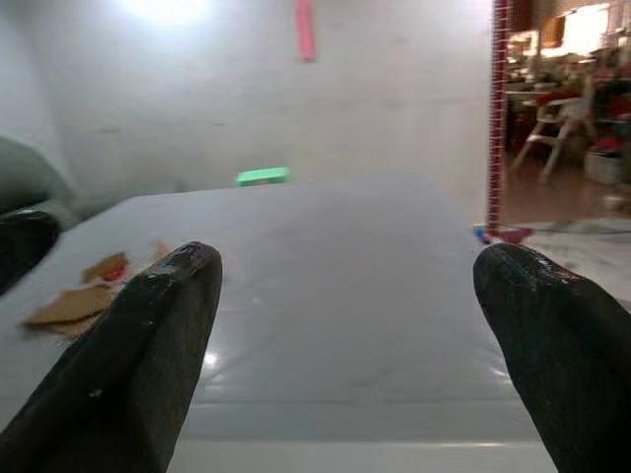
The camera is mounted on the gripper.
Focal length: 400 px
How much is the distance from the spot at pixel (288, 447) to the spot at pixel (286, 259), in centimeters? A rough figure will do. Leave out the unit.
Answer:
30
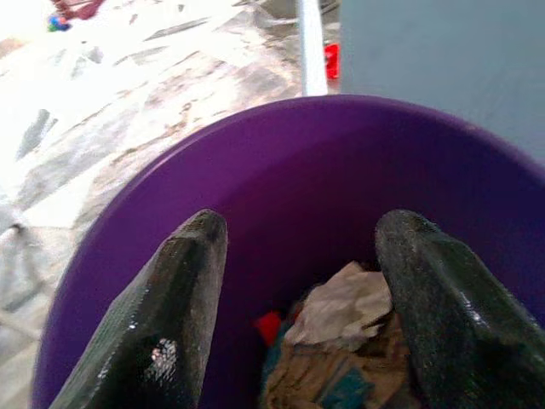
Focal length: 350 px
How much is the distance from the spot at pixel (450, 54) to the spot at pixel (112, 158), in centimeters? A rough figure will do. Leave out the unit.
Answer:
115
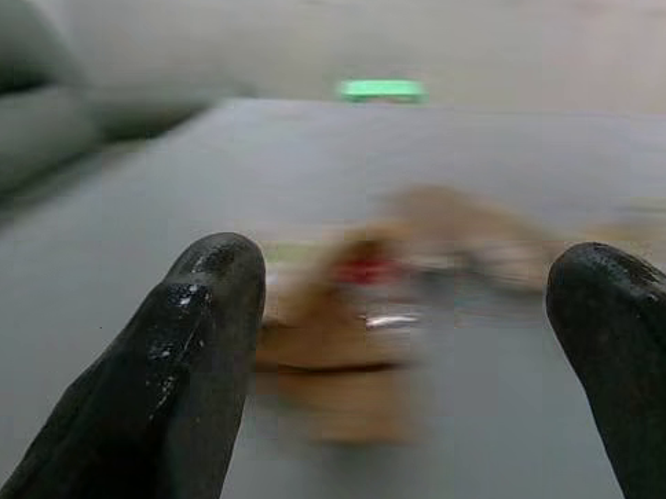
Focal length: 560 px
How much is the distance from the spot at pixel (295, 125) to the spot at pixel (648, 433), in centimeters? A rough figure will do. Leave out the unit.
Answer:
81
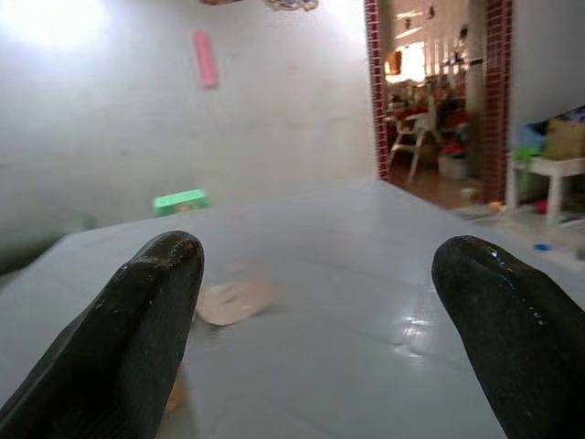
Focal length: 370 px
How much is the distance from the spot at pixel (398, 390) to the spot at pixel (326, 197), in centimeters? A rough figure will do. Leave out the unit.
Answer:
66
